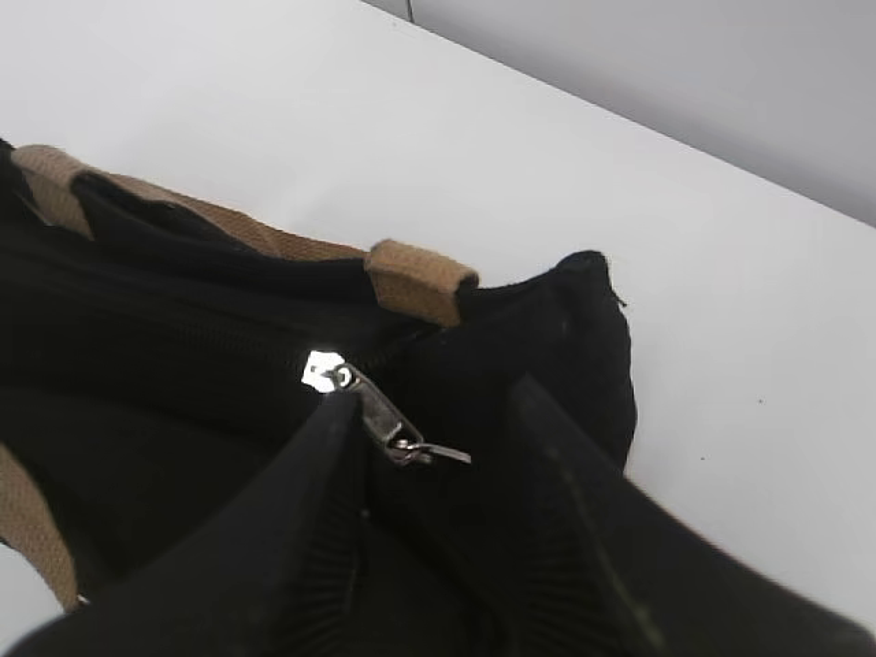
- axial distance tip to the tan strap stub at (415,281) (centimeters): 3.4
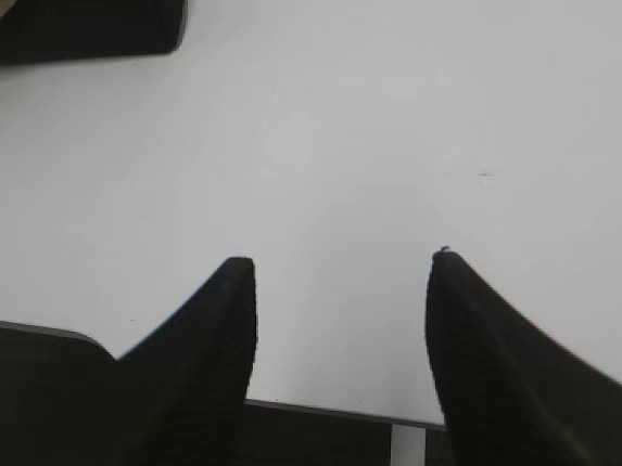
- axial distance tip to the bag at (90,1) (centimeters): 31.6
